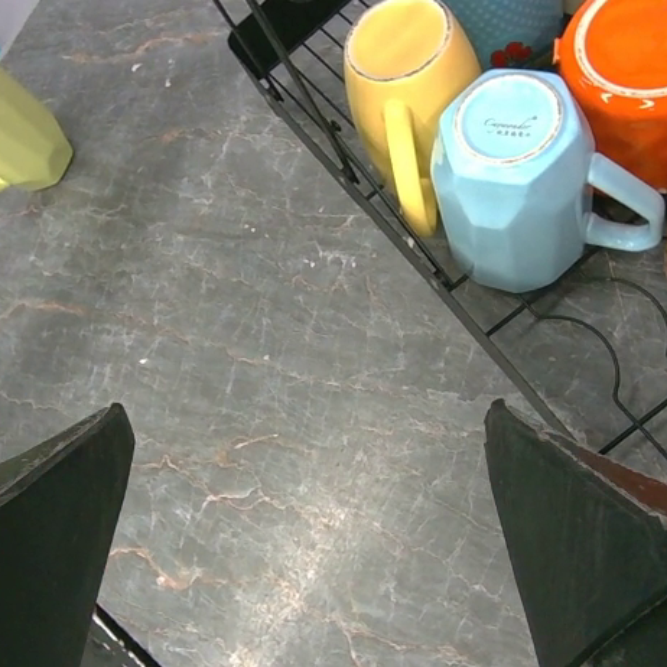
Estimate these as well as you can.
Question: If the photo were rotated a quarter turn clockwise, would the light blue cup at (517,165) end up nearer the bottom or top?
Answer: bottom

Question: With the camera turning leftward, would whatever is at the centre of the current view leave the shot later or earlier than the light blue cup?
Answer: later

